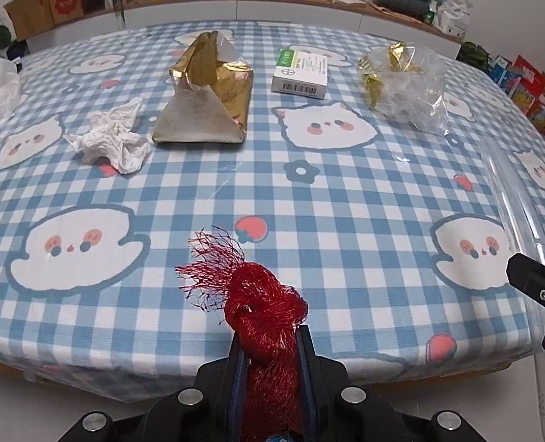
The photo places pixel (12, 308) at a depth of 6.4 inches.
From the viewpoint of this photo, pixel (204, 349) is 6.5 inches away.
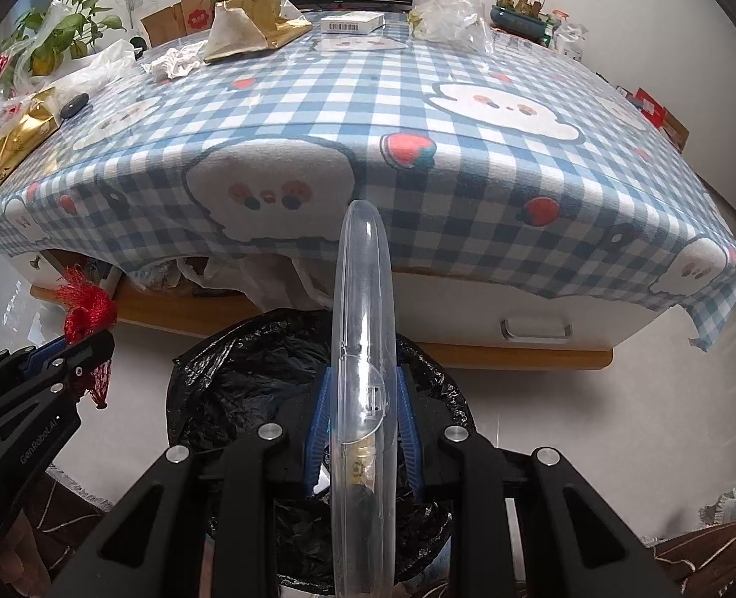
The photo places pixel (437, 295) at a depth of 11.7 inches.
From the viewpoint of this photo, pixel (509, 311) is 12.2 inches away.
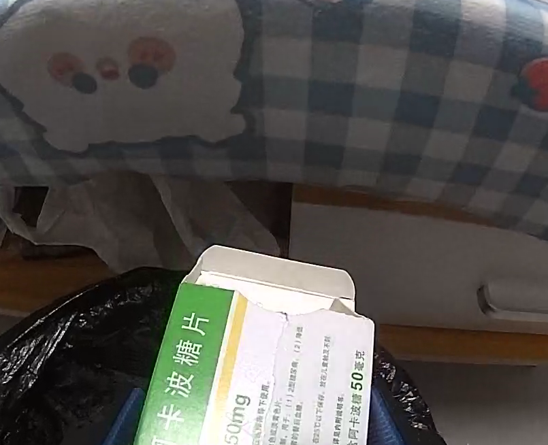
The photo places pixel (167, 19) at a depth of 4.6 inches.
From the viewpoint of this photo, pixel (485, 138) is 5.5 inches away.
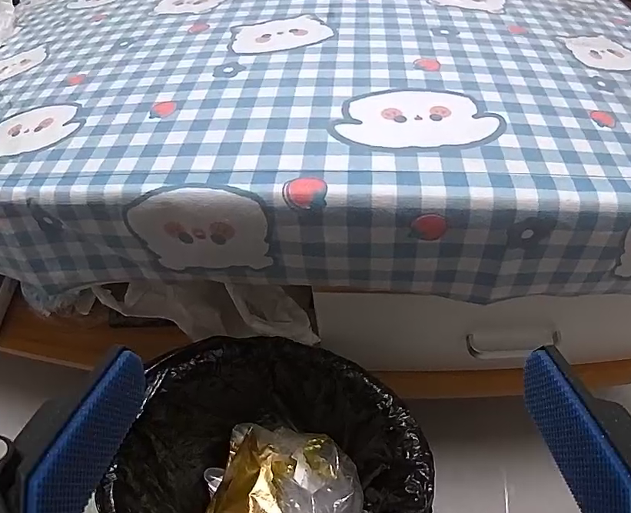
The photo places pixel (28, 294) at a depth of 21.8 inches.
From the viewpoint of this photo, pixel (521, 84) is 13.9 inches away.
